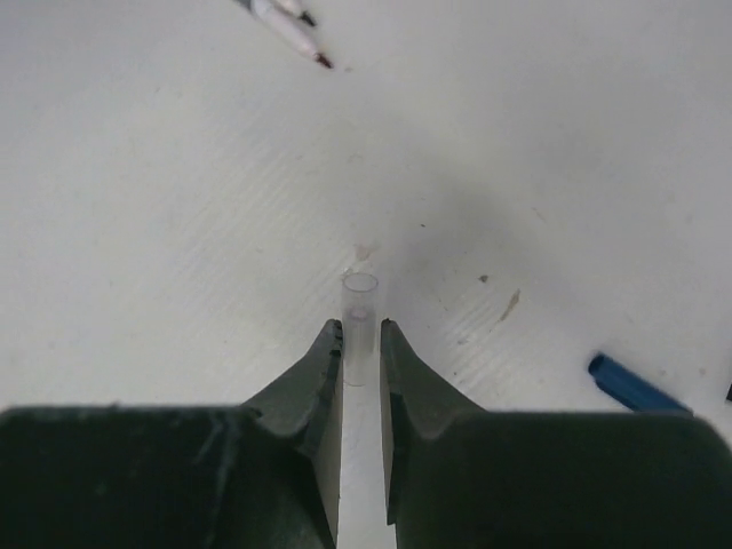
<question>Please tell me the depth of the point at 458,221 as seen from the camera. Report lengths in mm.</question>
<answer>About 195 mm.</answer>
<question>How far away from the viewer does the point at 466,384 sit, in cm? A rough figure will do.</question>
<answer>About 20 cm from the camera.</answer>
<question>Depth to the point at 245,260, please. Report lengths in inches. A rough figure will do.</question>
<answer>Somewhere near 8 in.</answer>
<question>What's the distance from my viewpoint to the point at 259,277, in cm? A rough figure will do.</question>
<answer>The camera is 20 cm from the point at 259,277.</answer>
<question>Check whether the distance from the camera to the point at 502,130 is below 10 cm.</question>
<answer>No.</answer>
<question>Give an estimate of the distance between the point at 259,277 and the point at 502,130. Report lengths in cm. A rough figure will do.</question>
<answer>Somewhere around 13 cm.</answer>
